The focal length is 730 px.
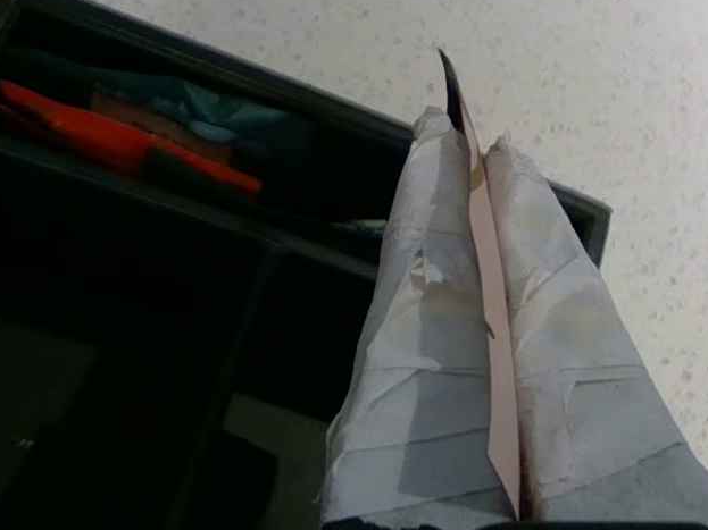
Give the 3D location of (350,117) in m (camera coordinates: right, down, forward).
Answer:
(0.000, -0.036, 0.175)

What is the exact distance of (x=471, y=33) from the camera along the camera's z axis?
12.80 inches

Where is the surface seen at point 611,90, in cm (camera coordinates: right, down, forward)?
(12.3, -8.3, 33.3)

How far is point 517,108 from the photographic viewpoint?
0.32 m

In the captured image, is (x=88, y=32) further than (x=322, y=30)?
No

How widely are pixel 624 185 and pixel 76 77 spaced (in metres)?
0.23

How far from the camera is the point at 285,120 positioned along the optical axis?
0.571 ft

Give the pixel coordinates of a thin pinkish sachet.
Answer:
(494, 348)

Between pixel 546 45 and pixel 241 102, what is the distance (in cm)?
21.0

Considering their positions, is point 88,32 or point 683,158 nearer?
point 88,32

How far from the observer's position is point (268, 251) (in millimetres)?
171

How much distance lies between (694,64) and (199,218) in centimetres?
29.7

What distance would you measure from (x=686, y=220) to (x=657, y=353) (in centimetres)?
6.8

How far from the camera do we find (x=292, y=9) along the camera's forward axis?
30.1 cm

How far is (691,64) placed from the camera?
0.35m

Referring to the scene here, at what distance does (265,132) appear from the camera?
175 millimetres

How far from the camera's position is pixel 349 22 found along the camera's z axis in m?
0.31
